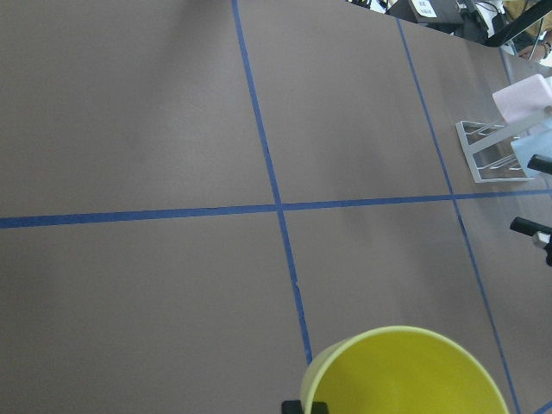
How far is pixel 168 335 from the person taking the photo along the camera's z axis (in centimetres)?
41.3

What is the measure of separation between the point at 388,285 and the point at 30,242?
0.46 meters

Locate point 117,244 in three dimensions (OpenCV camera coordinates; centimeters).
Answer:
(-16.4, 3.6, 41.4)

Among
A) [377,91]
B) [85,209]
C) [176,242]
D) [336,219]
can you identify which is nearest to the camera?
[85,209]

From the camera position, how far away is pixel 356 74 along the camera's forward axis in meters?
0.72

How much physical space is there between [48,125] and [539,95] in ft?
2.60

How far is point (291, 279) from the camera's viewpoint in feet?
1.67

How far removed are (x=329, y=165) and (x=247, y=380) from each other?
0.33 meters

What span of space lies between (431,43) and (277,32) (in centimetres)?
43.7

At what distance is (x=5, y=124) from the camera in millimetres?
394

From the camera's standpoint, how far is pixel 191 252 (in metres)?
0.45

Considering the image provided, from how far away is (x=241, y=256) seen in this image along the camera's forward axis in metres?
0.48

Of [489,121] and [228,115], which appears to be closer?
[228,115]

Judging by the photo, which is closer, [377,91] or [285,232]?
[285,232]

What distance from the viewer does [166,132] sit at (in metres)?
0.48

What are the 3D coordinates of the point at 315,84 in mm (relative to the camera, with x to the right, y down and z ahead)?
(63, -203, 651)

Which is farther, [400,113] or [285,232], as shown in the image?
[400,113]

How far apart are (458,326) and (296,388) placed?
12.90 inches

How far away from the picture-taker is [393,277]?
608 millimetres

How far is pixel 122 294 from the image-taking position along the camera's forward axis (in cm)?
40.1

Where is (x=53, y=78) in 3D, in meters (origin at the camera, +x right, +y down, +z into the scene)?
(-0.242, -0.142, 0.433)

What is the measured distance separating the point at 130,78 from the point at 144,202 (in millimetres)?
157

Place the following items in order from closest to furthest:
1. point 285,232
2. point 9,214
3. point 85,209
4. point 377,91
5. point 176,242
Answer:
point 9,214 → point 85,209 → point 176,242 → point 285,232 → point 377,91
